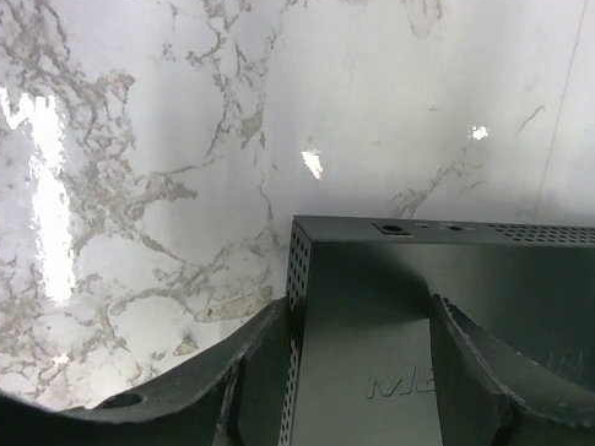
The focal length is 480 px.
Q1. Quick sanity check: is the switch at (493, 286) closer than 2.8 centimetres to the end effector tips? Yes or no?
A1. No

